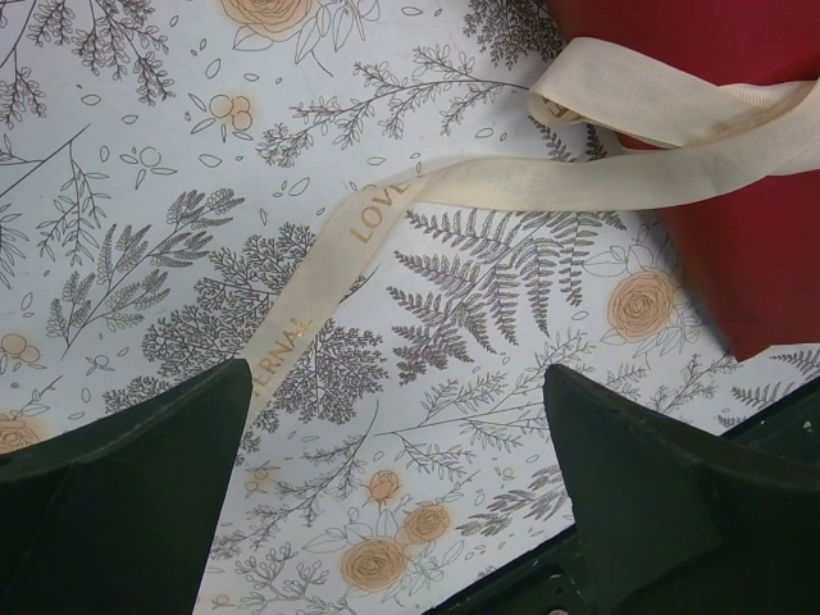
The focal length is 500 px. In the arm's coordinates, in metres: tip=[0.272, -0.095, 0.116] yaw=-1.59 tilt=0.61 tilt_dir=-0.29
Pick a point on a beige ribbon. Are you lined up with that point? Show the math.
Beige ribbon: at (724, 137)
Going straight down, the gripper lands at: (359, 290)
Error right in the picture: about 0.128 m
Error up in the picture: about 0.069 m
Picture right, in the arm's axes = (cos(yaw), sin(yaw)) = (cos(-1.59), sin(-1.59)) = (-0.019, -1.000)
Picture up, in the arm's axes = (-sin(yaw), cos(yaw)) = (1.000, -0.019)
Move = error right * picture right + error up * picture up = 0.128 * (-0.019, -1.000) + 0.069 * (1.000, -0.019) = (0.067, -0.129) m
Goal = tip + move = (0.272, -0.095) + (0.067, -0.129) = (0.339, -0.224) m
Length of the move = sqrt(0.067^2 + (-0.129)^2) = 0.145 m
Lined up (within 0.02 m)? 0.145 >= 0.02, so no
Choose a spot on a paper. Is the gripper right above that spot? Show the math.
Paper: at (169, 188)
Going straight down, the gripper lands at: (359, 290)
Error right in the picture: about -0.081 m
Error up in the picture: about 0.048 m
Picture right, in the arm's axes = (cos(yaw), sin(yaw)) = (cos(-1.59), sin(-1.59)) = (-0.019, -1.000)
Picture up, in the arm's axes = (-sin(yaw), cos(yaw)) = (1.000, -0.019)
Move = error right * picture right + error up * picture up = -0.081 * (-0.019, -1.000) + 0.048 * (1.000, -0.019) = (0.050, 0.080) m
Goal = tip + move = (0.272, -0.095) + (0.050, 0.080) = (0.322, -0.015) m
Length of the move = sqrt(0.050^2 + 0.080^2) = 0.094 m
Lined up (within 0.02 m)? 0.094 >= 0.02, so no
